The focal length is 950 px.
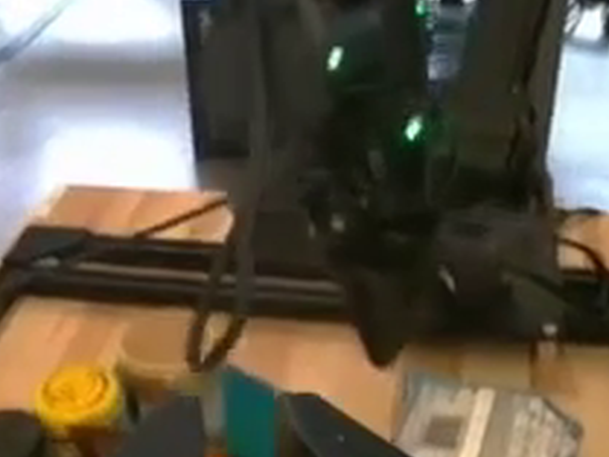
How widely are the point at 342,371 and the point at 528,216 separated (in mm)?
166

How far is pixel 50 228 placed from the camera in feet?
2.74

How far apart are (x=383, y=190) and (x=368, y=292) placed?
6.3cm

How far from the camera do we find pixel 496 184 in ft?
2.09

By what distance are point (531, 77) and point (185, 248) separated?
0.32 m

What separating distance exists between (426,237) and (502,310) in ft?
0.78

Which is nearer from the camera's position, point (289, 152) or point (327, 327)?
point (289, 152)

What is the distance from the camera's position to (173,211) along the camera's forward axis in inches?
34.66

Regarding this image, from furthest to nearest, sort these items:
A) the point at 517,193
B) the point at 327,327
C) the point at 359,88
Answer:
the point at 327,327 > the point at 517,193 > the point at 359,88

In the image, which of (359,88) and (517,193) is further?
(517,193)

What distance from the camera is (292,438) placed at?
3.69 inches

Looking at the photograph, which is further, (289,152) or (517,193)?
(517,193)

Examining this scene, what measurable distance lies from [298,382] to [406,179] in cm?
24.7

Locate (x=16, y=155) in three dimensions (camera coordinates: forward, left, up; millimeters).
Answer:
(2946, 928, 235)

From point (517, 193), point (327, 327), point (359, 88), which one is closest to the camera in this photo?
point (359, 88)

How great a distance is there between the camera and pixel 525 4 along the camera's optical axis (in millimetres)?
618

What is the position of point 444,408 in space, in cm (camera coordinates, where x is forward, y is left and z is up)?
(59.4, -8.4, -11.2)

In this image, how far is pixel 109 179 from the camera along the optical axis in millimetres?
2786

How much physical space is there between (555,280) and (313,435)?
2.173ft

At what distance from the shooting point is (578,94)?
318.0cm

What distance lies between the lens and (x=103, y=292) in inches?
29.87

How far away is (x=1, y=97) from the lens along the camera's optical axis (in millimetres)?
3359

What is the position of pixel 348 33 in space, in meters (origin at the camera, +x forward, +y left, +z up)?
(0.413, -0.017, 0.083)
